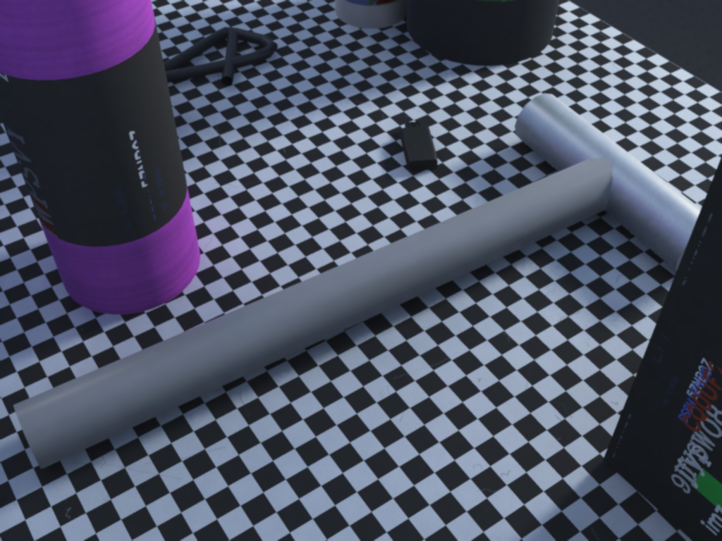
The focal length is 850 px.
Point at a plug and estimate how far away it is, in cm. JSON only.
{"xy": [418, 147], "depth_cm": 42.2}
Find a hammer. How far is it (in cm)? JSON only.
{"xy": [370, 284], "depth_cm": 33.6}
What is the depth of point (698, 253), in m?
0.226
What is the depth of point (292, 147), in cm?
43.3
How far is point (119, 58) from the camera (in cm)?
27.8
